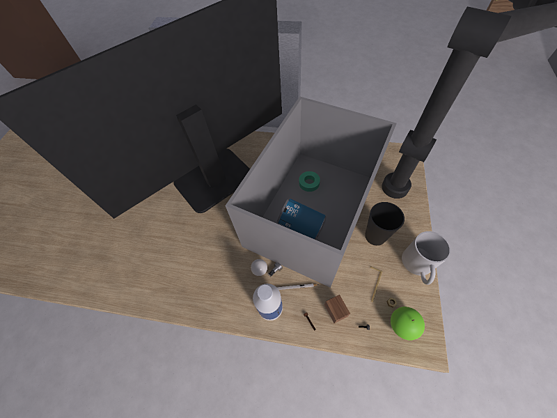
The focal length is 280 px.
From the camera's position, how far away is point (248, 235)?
0.678m

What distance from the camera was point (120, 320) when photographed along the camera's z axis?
143.4 cm

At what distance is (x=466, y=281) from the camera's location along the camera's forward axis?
1.444 metres

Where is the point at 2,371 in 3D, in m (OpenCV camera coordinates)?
(-1.320, 0.777, 1.340)

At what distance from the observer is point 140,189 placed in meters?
0.728

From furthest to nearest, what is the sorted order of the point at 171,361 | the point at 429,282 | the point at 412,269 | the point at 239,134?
the point at 171,361 > the point at 239,134 > the point at 412,269 > the point at 429,282

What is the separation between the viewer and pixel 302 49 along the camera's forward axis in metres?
2.587

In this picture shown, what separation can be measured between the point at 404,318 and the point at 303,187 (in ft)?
1.432

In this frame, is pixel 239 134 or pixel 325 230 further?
pixel 239 134

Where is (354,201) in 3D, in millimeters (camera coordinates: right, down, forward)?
(224, -22, 831)

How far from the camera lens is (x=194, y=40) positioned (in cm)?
57.0

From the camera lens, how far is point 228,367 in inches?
51.21

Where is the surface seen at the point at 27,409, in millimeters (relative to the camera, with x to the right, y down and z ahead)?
(-1124, 900, 1256)

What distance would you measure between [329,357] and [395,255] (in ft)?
2.613

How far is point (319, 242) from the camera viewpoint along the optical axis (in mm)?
536

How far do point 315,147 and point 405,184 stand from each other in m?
0.285

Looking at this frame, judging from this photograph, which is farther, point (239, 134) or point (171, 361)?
point (171, 361)

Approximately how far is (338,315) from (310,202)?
33.2 centimetres

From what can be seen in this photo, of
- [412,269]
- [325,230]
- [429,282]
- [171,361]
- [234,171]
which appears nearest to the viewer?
[429,282]

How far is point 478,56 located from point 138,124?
658mm

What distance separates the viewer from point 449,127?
199.5cm

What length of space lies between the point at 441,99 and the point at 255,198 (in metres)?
0.452

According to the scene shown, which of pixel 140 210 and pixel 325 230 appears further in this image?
pixel 140 210
